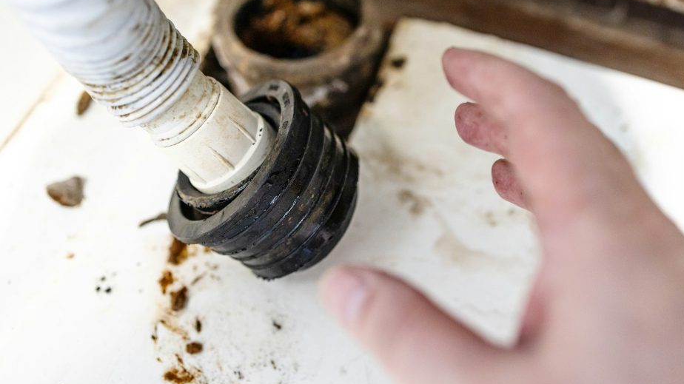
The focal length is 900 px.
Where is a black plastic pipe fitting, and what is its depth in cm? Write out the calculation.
Position in the image: (277, 194)
Edge pixels: (222, 252), (333, 132)
Apparent span = sqrt((333 - 222)**2 + (252 - 132)**2) = 163 px
Actual span ~ 6.3 cm
Depth = focal length * actual span / apparent span = 900 * 6.3 / 163 = 34.8 cm
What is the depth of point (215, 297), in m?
0.382
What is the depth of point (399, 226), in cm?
40.0
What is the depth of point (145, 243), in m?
0.396
